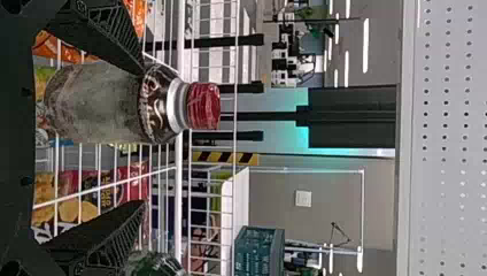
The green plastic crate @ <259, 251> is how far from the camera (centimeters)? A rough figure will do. 120
